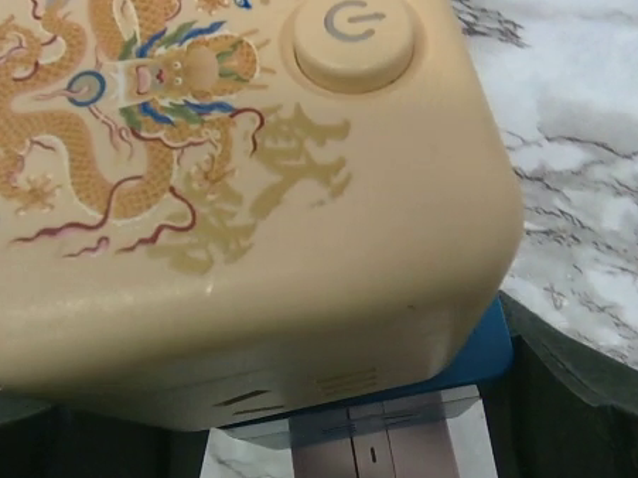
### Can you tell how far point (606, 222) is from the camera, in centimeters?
22.8

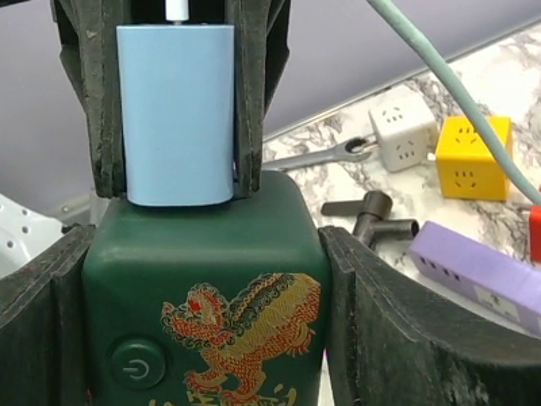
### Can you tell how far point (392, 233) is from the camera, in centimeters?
50.4

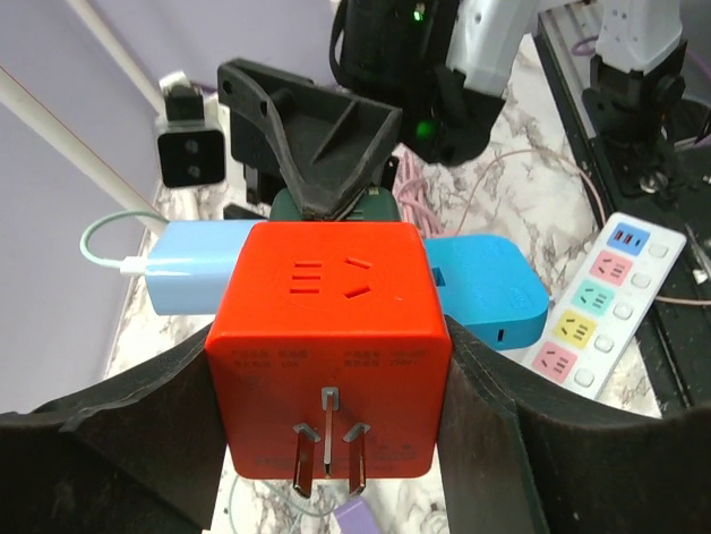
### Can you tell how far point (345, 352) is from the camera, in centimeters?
10.3

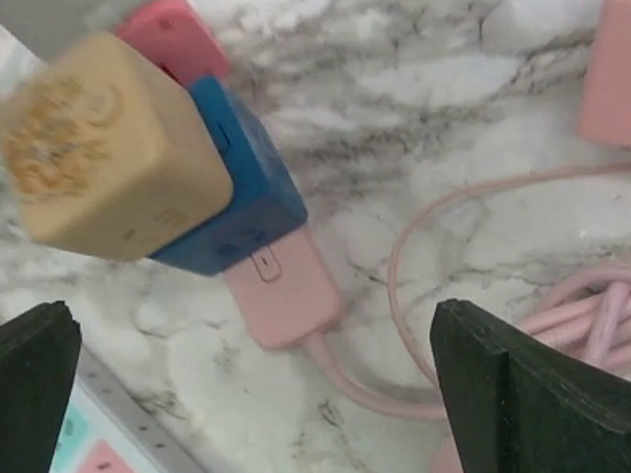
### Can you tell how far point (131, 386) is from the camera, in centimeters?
34.4

